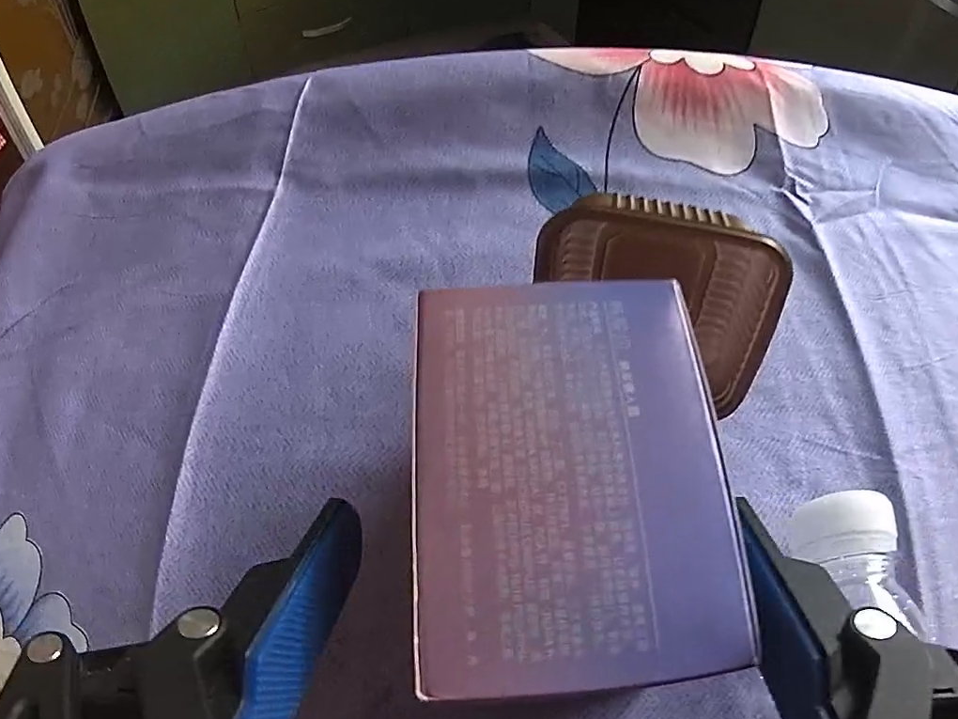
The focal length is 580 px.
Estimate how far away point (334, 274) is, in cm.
20.8
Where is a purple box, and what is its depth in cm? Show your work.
Position in the image: (576, 494)
Edges: (412, 499), (726, 479)
Size in pixels = √((726 - 412)² + (499 - 479)²) = 315 px
Real size ≈ 5.2 cm
Distance from the camera = focal length · real size / size in pixels = 580 · 5.2 / 315 = 9.6 cm
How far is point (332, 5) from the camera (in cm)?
127.9
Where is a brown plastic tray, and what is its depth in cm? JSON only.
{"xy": [717, 273], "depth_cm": 14.7}
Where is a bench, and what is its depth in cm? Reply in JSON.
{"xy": [167, 273], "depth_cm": 20.3}
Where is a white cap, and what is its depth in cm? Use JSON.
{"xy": [843, 532], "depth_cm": 13.3}
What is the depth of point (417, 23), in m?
1.45
